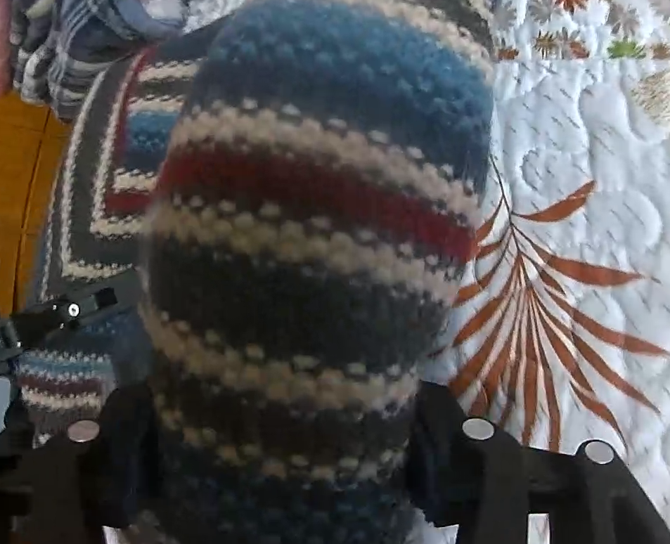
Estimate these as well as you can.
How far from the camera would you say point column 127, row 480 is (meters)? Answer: ~0.070 meters
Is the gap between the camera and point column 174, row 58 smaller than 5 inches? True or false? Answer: false
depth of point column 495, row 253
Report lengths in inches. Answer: ~5.1 inches
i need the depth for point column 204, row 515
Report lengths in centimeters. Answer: ~7.8 centimeters
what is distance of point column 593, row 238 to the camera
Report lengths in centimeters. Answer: ~11.0 centimeters
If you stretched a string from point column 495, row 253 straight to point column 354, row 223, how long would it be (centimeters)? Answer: ~7.5 centimeters
